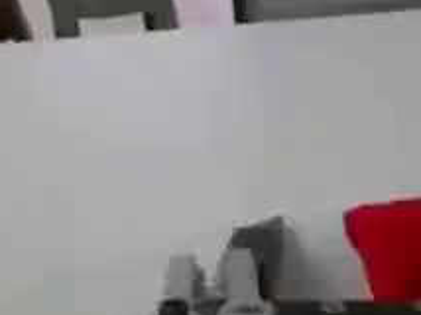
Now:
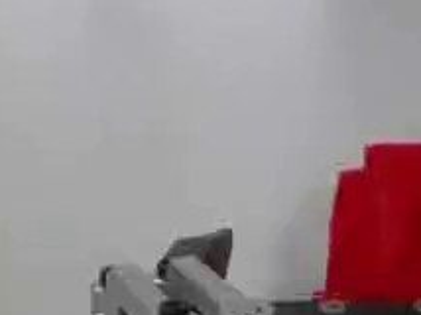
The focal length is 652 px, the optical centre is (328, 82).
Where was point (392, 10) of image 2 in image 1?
[394, 124]
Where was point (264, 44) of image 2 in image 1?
[190, 225]
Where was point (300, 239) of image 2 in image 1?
out of view
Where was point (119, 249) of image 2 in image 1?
out of view
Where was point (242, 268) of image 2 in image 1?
out of view
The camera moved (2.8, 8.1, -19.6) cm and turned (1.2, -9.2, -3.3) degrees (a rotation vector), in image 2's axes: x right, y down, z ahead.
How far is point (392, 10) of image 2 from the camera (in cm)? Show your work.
Match in image 1: (394, 124)
Lens distortion: small
With the camera's turn undone = (394, 124) rotated by (-1.2, 9.2, 3.3) degrees = (500, 146)
Disparity in y = 146 - 10 = 136 px
Pixels from centre = 146 - 82 = 64 px
Depth = (focal length * move down - pixels from centre * move ahead) / disparity = (652 * 8.1 - 64 * (-19.6)) / 136 = (5281.2 - (-1254.4)) / 136 = 6535.6 / 136 = 48.1 cm
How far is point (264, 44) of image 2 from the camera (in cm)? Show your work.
Match in image 1: (190, 225)
Lens distortion: small
With the camera's turn undone = (190, 225) rotated by (-1.2, 9.2, 3.3) degrees = (288, 231)
Disparity in y = 231 - 44 = 187 px
Pixels from centre = 231 - 82 = 149 px
Depth = (focal length * move down - pixels from centre * move ahead) / disparity = (652 * 8.1 - 149 * (-19.6)) / 187 = (5281.2 - (-2920.4)) / 187 = 8201.6 / 187 = 43.9 cm
